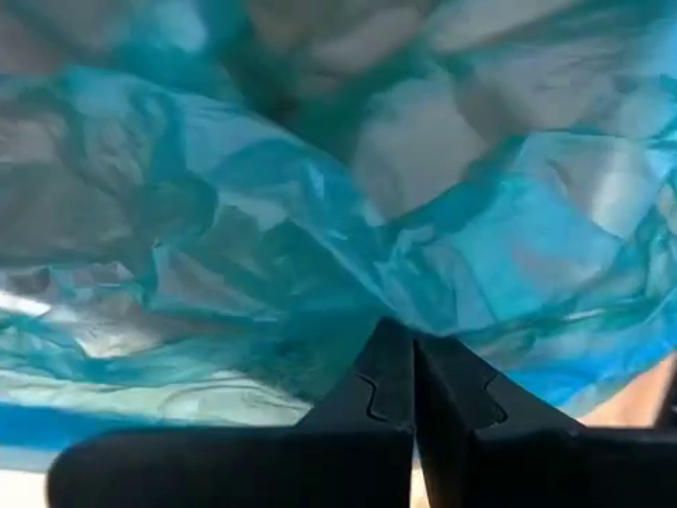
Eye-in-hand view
The estimated depth of the spot at 502,387 from the camera is 68 millimetres.
From where the picture was taken, the spot at 432,354 is about 81 millimetres away.
The vector from the spot at 318,432 to the spot at 426,349 has a length of 51 millimetres.
